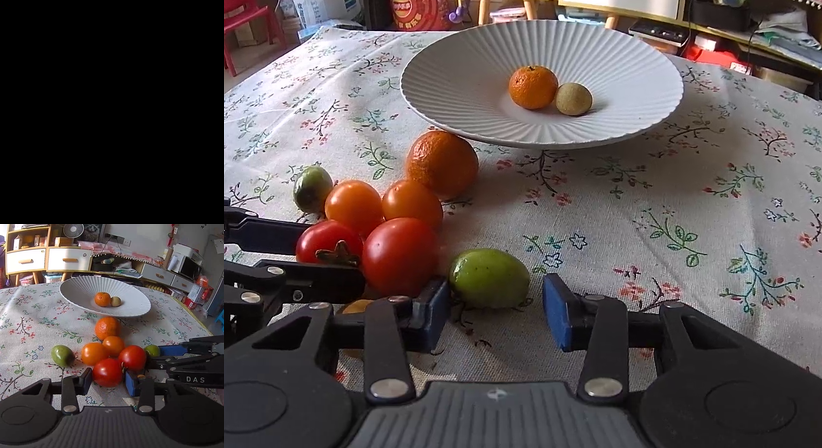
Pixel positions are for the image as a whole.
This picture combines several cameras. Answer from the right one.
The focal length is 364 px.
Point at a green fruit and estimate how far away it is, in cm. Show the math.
Pixel: (489, 277)
Edges: (488, 248), (488, 309)
Size in pixels = 309 - 248 = 61 px
Actual size ≈ 2.6 cm
Distance = focal length · actual size / size in pixels = 364 · 2.6 / 61 = 15.5 cm
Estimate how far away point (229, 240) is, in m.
0.147
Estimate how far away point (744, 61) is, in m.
0.841
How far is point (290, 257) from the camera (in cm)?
18.2
